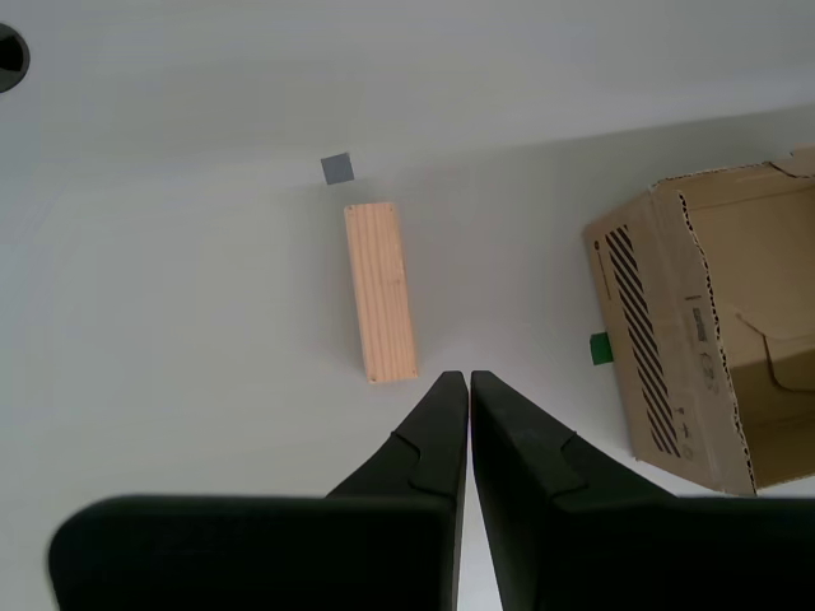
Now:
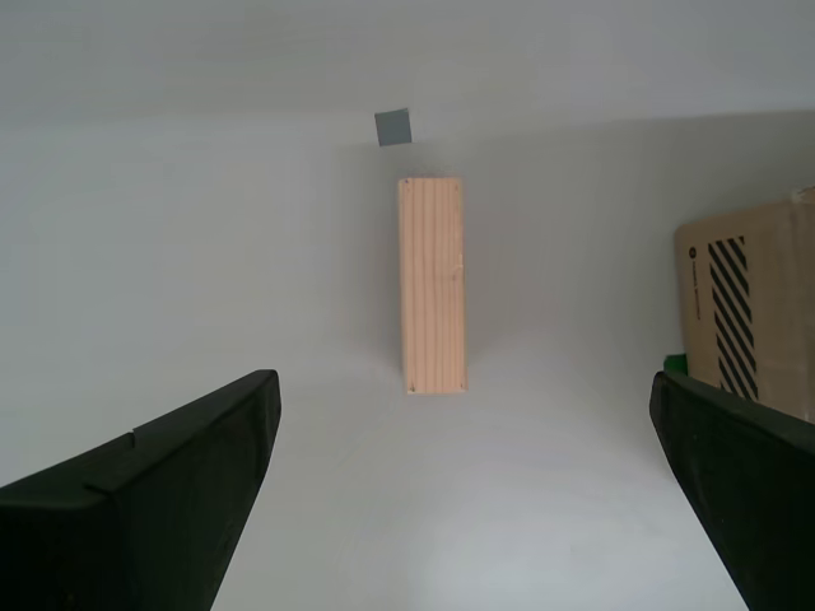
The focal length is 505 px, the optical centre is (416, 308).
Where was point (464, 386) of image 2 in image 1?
[416, 372]
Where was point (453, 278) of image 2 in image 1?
[397, 282]
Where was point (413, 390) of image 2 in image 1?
[374, 380]
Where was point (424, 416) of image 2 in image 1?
[389, 411]
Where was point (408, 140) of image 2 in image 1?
[351, 178]
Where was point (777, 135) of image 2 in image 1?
[653, 146]
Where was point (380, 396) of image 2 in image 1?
[348, 398]
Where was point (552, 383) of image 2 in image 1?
[496, 370]
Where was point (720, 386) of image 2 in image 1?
[633, 352]
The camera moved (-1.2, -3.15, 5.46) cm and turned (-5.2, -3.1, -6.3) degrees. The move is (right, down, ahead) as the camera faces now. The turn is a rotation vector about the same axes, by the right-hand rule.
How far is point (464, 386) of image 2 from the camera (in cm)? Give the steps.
Match in image 1: (416, 372)
Lens distortion: small
Without the rotation = (416, 372) rotated by (5.2, 3.1, 6.3) degrees = (439, 327)
Shift in y = 327 − 386 = -59 px
Pixels from centre = 327 − 308 = 19 px
Depth = (focal length × move down − pixels from centre × move ahead) / shift = (505 × (-3.15) − 19 × 5.46) / (-59) = (-1590.75 − 103.74) / (-59) = -1694.49 / (-59) = 28.7 cm
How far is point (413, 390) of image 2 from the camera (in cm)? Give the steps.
Match in image 1: (374, 380)
Lens distortion: small
Without the rotation = (374, 380) rotated by (5.2, 3.1, 6.3) degrees = (397, 330)
Shift in y = 330 − 390 = -60 px
Pixels from centre = 330 − 308 = 22 px
Depth = (focal length × move down − pixels from centre × move ahead) / shift = (505 × (-3.15) − 22 × 5.46) / (-60) = (-1590.75 − 120.12) / (-60) = -1710.87 / (-60) = 28.5 cm
